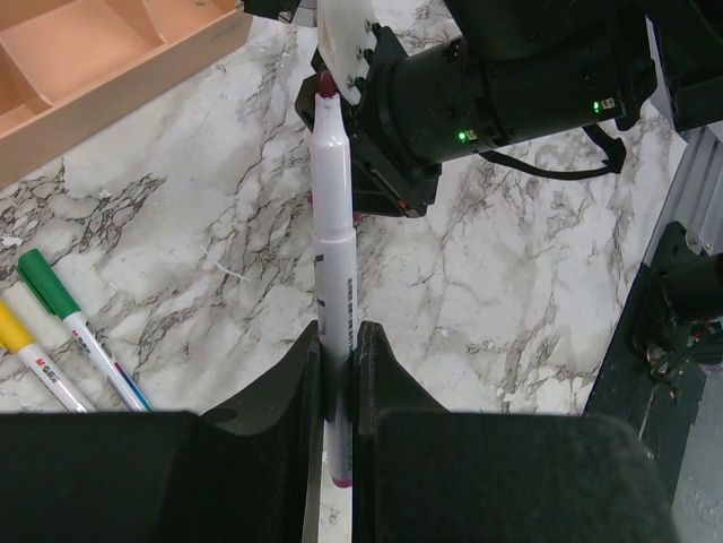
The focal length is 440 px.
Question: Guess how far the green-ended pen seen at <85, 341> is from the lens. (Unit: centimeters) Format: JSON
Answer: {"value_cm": 24.1}

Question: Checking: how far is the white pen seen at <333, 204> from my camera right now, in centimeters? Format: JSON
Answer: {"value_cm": 9.2}

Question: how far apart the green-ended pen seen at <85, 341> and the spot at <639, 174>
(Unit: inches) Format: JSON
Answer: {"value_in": 23.3}

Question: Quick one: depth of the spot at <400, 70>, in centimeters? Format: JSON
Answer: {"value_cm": 22.2}

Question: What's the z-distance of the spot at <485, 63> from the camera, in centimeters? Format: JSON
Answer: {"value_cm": 19.1}

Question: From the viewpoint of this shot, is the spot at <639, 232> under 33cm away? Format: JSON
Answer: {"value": false}

